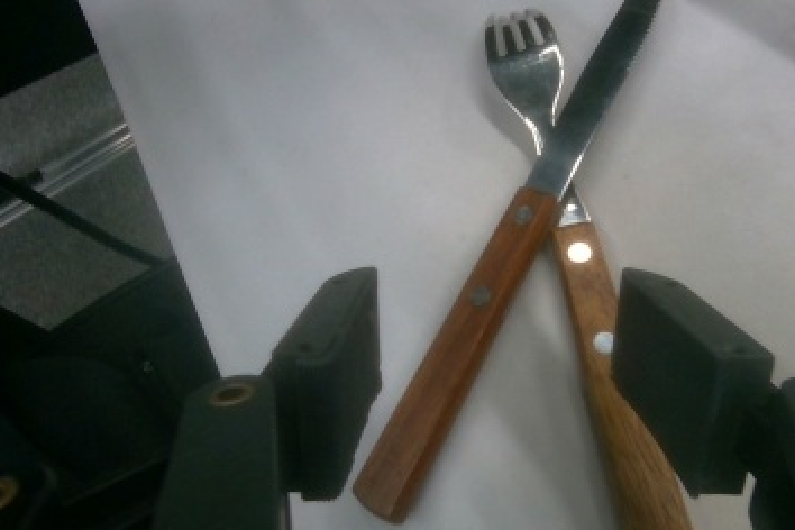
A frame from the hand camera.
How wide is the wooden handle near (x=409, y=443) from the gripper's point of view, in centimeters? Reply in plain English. The breadth of the wooden handle near (x=409, y=443) is about 1.3 cm.
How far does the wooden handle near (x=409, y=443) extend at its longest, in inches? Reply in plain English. Physically, the wooden handle near (x=409, y=443) is about 3.8 in in length.
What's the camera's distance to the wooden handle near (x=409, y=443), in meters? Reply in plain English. The camera is separated from the wooden handle near (x=409, y=443) by 0.124 m.
